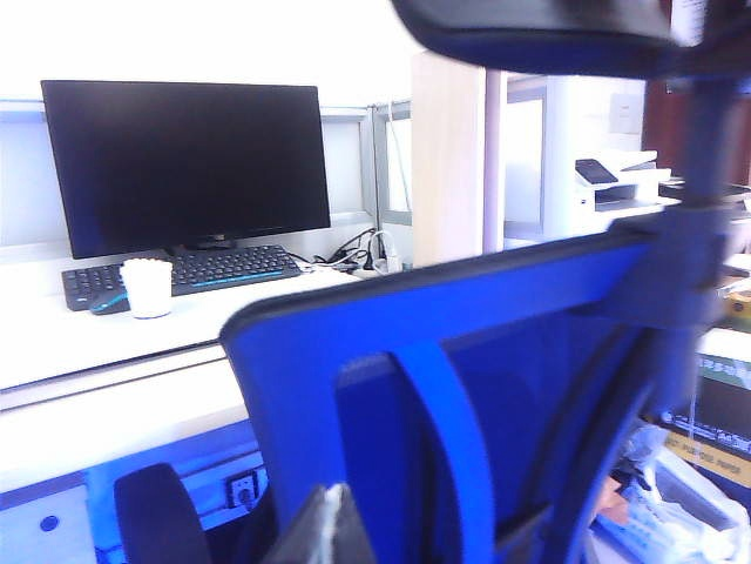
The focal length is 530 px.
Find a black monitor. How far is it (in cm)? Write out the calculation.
Location: (166, 163)
Edges: (58, 170), (322, 139)
Span in pixels = √((322 − 58)² + (170 − 139)²) = 266 px
True span ≈ 55.4 cm
Distance = focal length × true span ÷ span in pixels = 530 × 55.4 ÷ 266 = 110.4 cm
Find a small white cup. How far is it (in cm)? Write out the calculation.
Location: (147, 276)
Edges: (146, 259), (146, 317)
Span in pixels = 317 − 259 = 58 px
True span ≈ 9.9 cm
Distance = focal length × true span ÷ span in pixels = 530 × 9.9 ÷ 58 = 90.5 cm
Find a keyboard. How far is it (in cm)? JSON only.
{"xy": [204, 270], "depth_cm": 114.1}
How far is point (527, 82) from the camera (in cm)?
101.4
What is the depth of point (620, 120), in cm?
222.4
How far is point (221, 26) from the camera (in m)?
1.29
